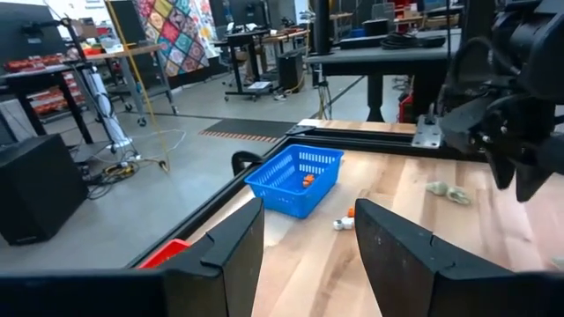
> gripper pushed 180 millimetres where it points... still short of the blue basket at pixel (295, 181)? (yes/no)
Yes
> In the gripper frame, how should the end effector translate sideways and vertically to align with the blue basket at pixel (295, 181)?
10 millimetres to the right, 171 millimetres down
